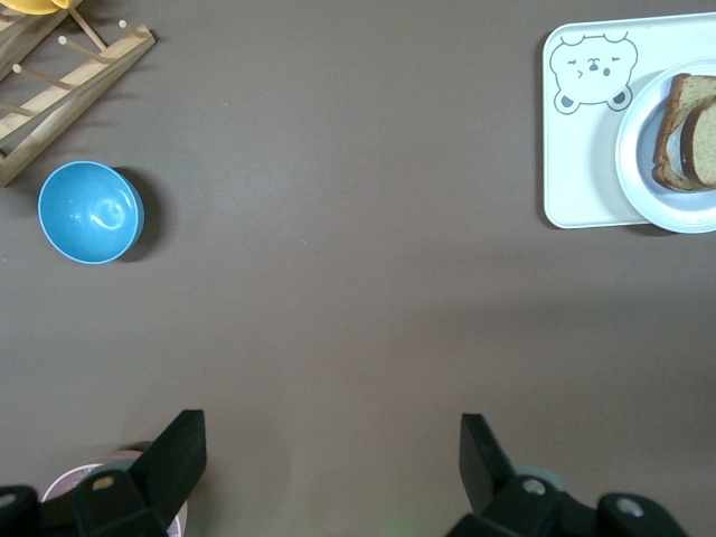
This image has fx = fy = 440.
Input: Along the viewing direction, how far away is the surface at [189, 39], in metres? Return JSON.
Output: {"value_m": 0.587}
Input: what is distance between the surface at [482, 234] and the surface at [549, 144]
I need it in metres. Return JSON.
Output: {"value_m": 0.152}
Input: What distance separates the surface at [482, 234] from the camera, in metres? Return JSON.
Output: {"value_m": 0.615}
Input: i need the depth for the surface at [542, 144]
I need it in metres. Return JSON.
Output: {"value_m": 0.596}
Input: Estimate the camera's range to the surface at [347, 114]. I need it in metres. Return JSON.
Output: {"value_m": 0.596}
